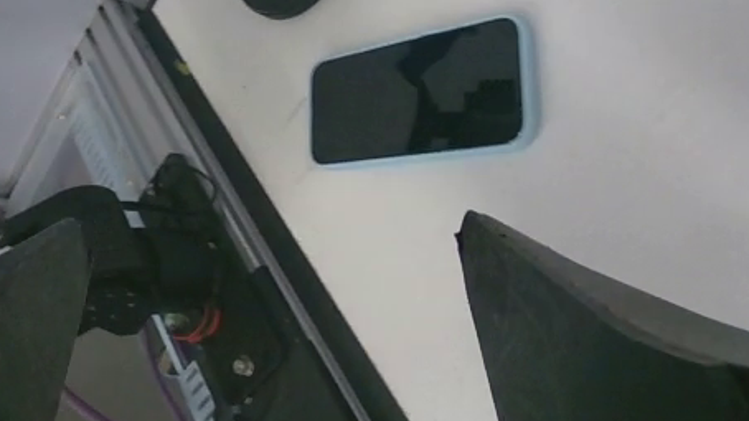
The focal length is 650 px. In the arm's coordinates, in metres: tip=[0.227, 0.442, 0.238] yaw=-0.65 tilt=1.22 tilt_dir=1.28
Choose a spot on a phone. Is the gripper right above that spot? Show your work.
Phone: pixel (446, 91)
Where the gripper would land: (597, 253)
Error right in the picture ~ -0.071 m
Error up in the picture ~ 0.093 m
Picture right, in the arm's axes = (cos(yaw), sin(yaw)) = (cos(-0.65), sin(-0.65)) = (0.796, -0.605)
Picture up, in the arm's axes = (-sin(yaw), cos(yaw)) = (0.605, 0.796)
Move = error right * picture right + error up * picture up = -0.071 * (0.796, -0.605) + 0.093 * (0.605, 0.796) = (0.000, 0.117) m
Goal = tip + move = (0.227, 0.442) + (0.000, 0.117) = (0.227, 0.559) m
Length of the move = sqrt(0.000**2 + 0.117**2) = 0.117 m
Lined up (within 0.02 m)? 0.117 >= 0.02, so no
